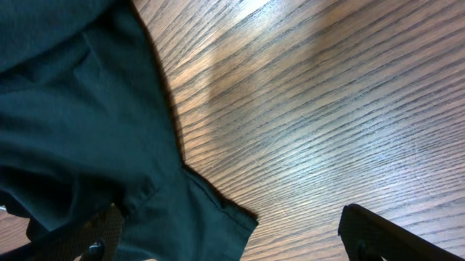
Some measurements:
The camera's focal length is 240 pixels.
Q: Measure how far the fabric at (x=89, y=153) is from the gripper's fingertips.
A: 15.3 cm
